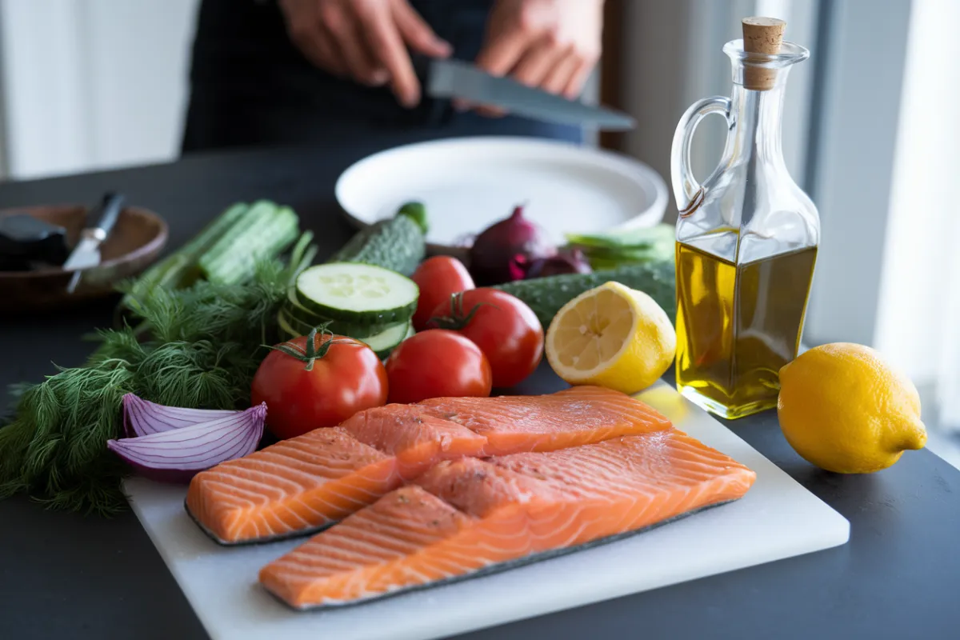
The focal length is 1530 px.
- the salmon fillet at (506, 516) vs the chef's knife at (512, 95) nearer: the salmon fillet
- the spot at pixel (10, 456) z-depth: 0.80 meters
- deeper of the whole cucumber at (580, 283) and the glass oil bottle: the whole cucumber
